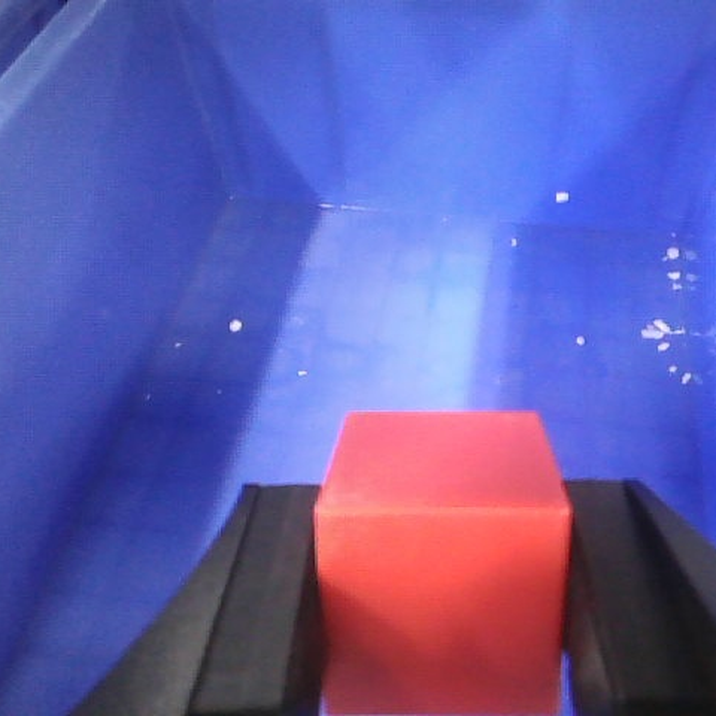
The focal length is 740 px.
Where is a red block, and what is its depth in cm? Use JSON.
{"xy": [442, 513], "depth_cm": 9.5}
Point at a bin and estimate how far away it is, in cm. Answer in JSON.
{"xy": [255, 220], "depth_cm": 50.2}
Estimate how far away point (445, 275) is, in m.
0.469
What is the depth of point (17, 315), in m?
0.314
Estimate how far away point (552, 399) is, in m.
0.411
